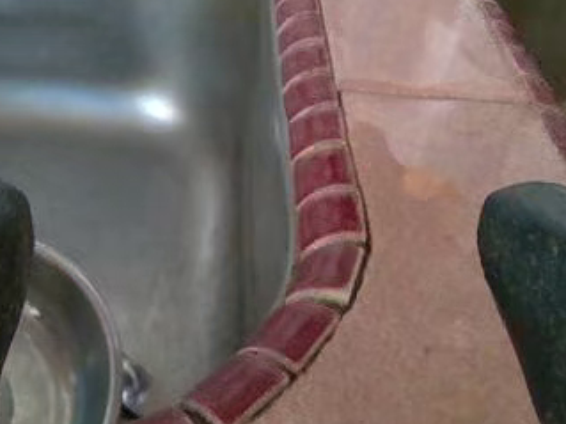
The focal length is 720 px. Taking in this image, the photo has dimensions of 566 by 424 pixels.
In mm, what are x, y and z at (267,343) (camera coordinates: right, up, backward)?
(-4, -28, -160)

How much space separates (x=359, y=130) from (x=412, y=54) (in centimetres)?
5.6

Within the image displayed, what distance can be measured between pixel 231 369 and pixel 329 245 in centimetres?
4.8

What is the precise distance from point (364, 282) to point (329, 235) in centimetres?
2.0

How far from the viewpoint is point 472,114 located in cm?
23.9

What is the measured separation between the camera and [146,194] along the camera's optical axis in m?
0.414

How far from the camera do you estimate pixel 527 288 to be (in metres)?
0.095

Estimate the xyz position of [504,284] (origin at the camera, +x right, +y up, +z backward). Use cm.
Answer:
(3.0, -1.0, -10.2)

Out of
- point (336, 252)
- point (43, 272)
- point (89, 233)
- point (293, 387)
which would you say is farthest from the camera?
point (89, 233)

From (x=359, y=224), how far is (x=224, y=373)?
0.060m

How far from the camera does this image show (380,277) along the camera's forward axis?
179mm

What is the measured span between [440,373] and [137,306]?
231 millimetres

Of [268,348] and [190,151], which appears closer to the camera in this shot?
[268,348]

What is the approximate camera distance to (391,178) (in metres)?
0.209

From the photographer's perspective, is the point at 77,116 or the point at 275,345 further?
the point at 77,116

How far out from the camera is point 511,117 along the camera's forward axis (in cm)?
23.9

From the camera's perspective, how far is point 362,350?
160 mm

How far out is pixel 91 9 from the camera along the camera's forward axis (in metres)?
0.409

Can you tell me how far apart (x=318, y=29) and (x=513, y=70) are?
72 millimetres

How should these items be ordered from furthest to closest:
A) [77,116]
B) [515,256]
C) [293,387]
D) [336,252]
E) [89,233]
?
1. [77,116]
2. [89,233]
3. [336,252]
4. [293,387]
5. [515,256]

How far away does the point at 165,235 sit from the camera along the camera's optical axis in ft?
1.295

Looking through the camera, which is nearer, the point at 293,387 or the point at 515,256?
the point at 515,256

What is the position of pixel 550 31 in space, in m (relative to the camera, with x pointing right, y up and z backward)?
(0.146, 0.100, -0.406)
